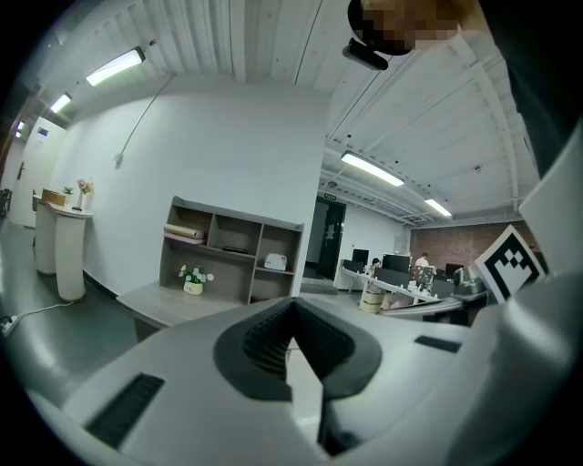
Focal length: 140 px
depth check: the spot at pixel column 267, row 182 vs the spot at pixel column 375, row 164, which is farther
A: the spot at pixel column 375, row 164
B: the spot at pixel column 267, row 182
-> A
Please report the distance between the lens and the spot at pixel column 364, row 231.
A: 4.0 m
B: 7.3 m
-> A
how far away is the spot at pixel column 355, row 200 from the camera in this shot
A: 1.5 m
B: 2.4 m
C: 3.7 m
-> C
Ranking the spot at pixel column 387, row 267 and the spot at pixel column 359, row 283 by distance from the camera, which comes out farther?
A: the spot at pixel column 387, row 267
B: the spot at pixel column 359, row 283
-> B
What's the distance between the spot at pixel column 364, row 231 and the spot at pixel column 267, row 182?
A: 2.7 m
B: 3.9 m
-> B
What is the distance between the spot at pixel column 238, row 137 and the spot at pixel column 359, row 283, measured point to point?
A: 2.2 m
B: 4.4 m
-> B
